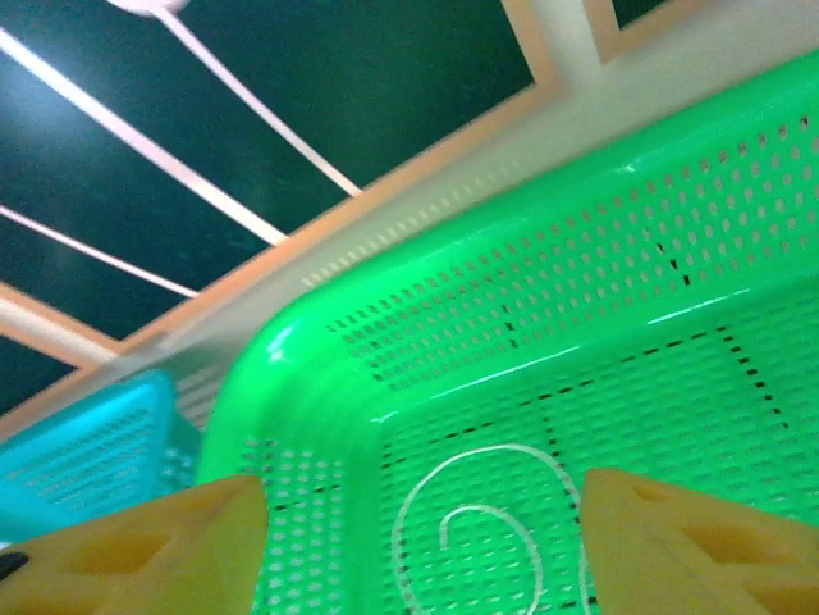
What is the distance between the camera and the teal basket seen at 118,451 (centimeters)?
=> The camera is 35.6 cm from the teal basket seen at 118,451.
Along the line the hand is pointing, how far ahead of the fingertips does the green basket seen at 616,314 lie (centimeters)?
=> Roughly 16.4 cm.
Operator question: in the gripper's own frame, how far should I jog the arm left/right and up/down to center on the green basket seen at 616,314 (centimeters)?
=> The sideways and vertical offset from the gripper's axis to the green basket seen at 616,314 is 10.4 cm right and 4.4 cm down.
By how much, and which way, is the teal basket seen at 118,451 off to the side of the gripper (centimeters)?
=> 20.9 cm left.
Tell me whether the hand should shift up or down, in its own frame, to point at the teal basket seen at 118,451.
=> In the tool frame, pointing straight at the teal basket seen at 118,451 requires the gripper to move down.
